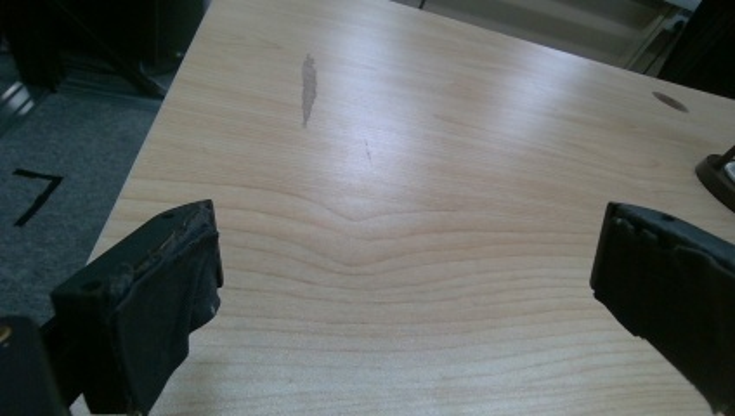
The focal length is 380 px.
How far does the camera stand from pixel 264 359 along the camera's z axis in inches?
4.56

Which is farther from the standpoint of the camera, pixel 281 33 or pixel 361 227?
pixel 281 33

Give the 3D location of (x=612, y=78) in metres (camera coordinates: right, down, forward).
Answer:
(0.320, -0.166, 0.481)

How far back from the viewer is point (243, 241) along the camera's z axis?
144mm

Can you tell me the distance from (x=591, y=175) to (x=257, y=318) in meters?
0.251

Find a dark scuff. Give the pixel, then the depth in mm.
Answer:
(307,89), 238 mm

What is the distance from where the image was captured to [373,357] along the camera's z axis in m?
0.126

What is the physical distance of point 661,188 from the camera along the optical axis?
28.8 cm

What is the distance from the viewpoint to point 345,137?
0.697ft

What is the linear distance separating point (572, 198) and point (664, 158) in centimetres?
17.1

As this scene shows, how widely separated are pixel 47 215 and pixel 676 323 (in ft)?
3.586

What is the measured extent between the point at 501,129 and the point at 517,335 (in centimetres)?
17.4

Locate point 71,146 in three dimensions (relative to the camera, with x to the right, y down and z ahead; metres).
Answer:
(-0.785, -0.162, 0.994)

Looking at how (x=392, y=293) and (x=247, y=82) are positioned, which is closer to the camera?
(x=392, y=293)

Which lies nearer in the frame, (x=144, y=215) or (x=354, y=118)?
(x=144, y=215)

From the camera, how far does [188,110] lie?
189mm

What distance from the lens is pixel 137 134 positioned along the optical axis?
43.12 inches

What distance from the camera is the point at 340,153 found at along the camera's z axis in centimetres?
20.0
